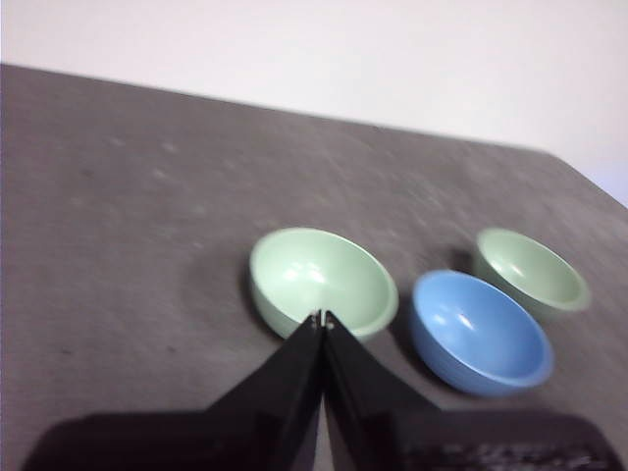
* **TCP vertical move in camera frame for the blue bowl @ 474,336:** down
